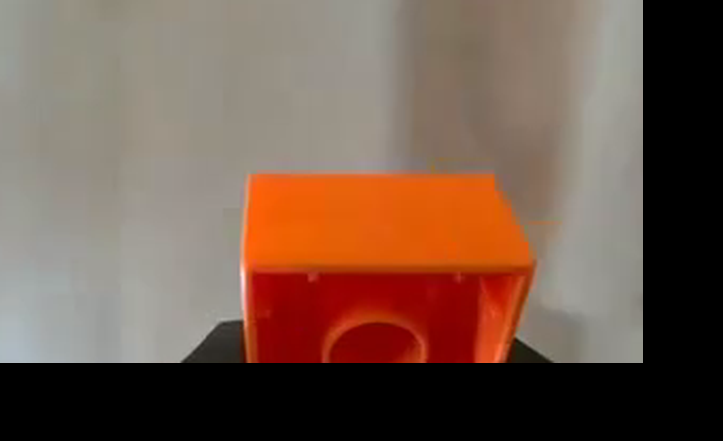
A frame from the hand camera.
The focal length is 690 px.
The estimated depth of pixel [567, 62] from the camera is 16 cm.
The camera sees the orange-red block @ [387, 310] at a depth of 8 cm.
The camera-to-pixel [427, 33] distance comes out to 16 cm.
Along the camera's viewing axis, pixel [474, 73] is 16 cm out.
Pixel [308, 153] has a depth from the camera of 17 cm.
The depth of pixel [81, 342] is 18 cm.
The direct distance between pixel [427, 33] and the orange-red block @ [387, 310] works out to 10 cm.
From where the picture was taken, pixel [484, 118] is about 16 cm away.
